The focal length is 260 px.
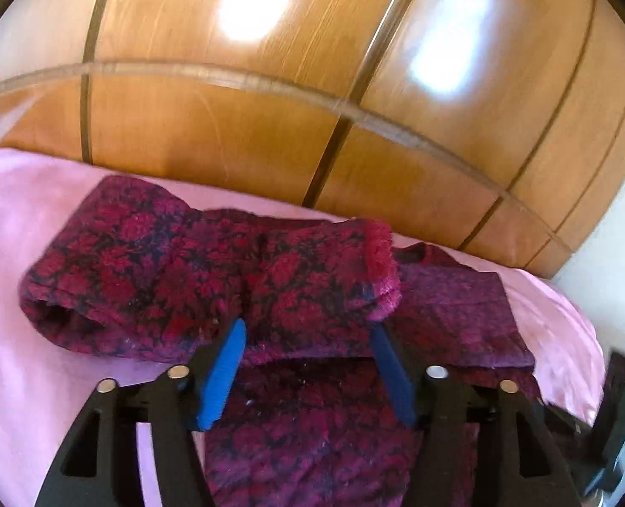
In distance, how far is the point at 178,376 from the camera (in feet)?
0.230

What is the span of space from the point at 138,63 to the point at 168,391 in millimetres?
385

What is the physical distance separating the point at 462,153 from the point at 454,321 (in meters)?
0.295

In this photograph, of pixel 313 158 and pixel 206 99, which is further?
pixel 313 158

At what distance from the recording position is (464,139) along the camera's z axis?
1.157 feet

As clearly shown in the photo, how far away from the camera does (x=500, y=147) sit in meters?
0.361

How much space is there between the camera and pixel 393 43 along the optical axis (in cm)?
24.7

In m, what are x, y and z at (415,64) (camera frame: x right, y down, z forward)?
(0.144, -0.261, 0.268)

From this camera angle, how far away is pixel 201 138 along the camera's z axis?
12.67 inches

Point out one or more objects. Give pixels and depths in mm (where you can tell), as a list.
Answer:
- glossy wooden wardrobe doors (266,115): 313 mm
- pink sheet (34,228)

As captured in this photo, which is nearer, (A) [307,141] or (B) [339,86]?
(B) [339,86]

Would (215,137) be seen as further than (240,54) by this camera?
Yes

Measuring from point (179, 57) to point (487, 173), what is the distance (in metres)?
0.543

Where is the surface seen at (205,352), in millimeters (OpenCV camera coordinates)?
(-40, 37, 85)

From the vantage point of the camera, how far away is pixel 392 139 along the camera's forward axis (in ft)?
1.159

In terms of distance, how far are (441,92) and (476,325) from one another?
32.6 cm

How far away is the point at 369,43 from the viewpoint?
24.7 cm

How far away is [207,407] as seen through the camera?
2.60 inches
